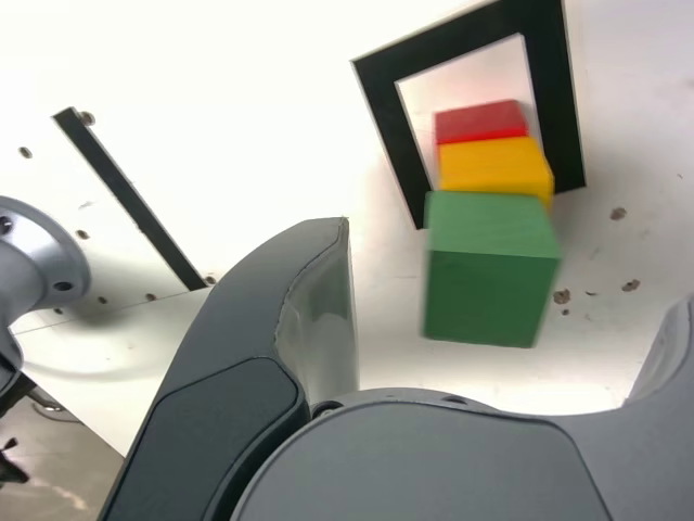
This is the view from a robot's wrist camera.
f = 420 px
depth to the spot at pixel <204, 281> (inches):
13
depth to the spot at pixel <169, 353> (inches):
16
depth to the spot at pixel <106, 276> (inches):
14
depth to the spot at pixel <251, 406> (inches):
3
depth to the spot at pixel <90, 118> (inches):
10
